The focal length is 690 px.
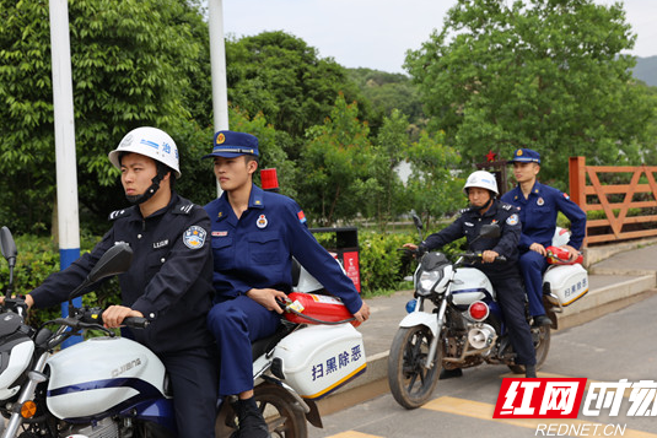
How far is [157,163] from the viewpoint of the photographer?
3.28 m

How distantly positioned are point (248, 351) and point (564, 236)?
4.70 meters

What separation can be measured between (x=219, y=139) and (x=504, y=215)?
10.5 ft

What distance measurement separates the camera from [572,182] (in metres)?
13.6

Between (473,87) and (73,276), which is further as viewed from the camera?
(473,87)

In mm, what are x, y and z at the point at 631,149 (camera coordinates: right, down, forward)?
(11456, -2644, 25983)

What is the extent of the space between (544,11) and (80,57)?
2236 centimetres

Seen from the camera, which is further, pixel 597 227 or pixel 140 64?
pixel 597 227

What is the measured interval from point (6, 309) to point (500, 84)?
2510cm

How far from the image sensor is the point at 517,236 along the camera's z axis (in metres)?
6.02

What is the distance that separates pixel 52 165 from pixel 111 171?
120cm

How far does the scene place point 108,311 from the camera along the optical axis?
2.81 metres

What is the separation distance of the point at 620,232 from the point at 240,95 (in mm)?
10875

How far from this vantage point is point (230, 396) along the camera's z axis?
134 inches

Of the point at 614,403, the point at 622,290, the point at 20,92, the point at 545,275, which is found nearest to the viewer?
the point at 614,403

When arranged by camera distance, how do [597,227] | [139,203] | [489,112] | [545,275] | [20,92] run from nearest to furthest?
1. [139,203]
2. [545,275]
3. [20,92]
4. [597,227]
5. [489,112]

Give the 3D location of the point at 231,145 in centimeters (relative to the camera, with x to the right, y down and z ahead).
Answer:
(-52, -40, 375)

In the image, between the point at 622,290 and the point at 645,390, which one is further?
the point at 622,290

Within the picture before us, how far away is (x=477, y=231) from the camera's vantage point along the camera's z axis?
619cm

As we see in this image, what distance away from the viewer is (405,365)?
565 centimetres

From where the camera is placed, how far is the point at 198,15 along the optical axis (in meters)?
23.4

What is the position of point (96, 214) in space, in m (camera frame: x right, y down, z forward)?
(-3.80, -0.08, 11.39)

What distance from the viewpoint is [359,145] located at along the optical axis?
17186mm
